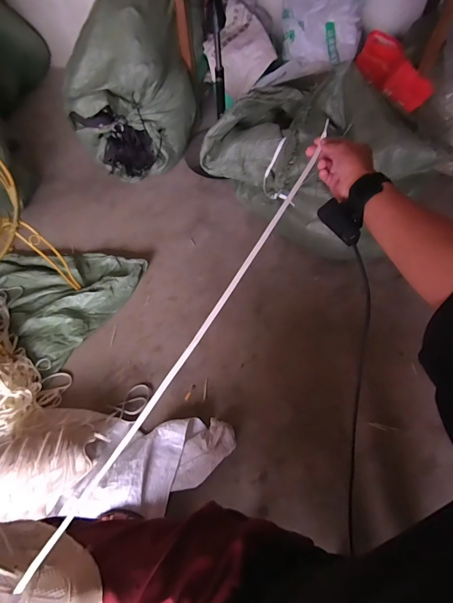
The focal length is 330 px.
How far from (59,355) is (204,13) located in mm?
1500

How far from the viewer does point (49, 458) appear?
0.784 meters

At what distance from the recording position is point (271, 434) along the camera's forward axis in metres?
0.937

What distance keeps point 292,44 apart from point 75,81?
38.87 inches

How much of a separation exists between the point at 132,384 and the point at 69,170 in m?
1.121

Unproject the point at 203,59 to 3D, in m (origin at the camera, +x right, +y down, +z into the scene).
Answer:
(-0.111, -1.161, 1.585)

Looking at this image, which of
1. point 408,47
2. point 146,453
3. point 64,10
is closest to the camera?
point 146,453

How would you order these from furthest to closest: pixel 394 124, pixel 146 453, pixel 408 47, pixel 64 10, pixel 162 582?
pixel 64 10
pixel 408 47
pixel 394 124
pixel 146 453
pixel 162 582

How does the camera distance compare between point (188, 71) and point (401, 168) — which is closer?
point (401, 168)

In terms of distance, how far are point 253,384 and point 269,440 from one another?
0.554 feet

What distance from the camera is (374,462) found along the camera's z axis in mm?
888

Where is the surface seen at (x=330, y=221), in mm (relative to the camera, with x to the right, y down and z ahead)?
(157, -121, 500)

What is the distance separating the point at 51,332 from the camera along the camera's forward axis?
110.4cm

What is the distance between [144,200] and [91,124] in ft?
1.155

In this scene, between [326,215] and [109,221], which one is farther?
[109,221]

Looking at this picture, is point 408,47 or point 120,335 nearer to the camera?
point 120,335

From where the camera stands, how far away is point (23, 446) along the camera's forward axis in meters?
0.813

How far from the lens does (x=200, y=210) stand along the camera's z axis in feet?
4.829

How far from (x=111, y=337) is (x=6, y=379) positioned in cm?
32.4

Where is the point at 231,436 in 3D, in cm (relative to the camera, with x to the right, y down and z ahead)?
(1.2, 37.8, 91.2)

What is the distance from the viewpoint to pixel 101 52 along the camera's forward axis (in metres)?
1.284

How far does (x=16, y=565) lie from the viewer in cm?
38.4

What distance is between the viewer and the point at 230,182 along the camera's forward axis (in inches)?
57.42
